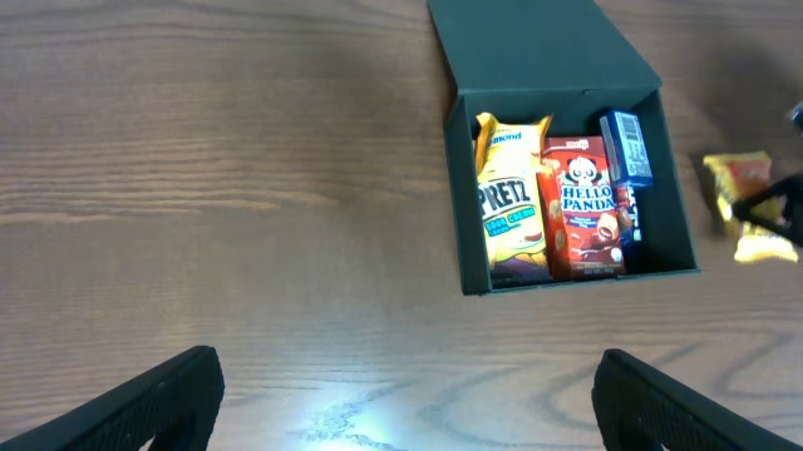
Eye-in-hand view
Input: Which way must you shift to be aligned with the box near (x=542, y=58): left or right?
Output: Right
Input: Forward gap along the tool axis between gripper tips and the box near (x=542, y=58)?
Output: About 367 mm
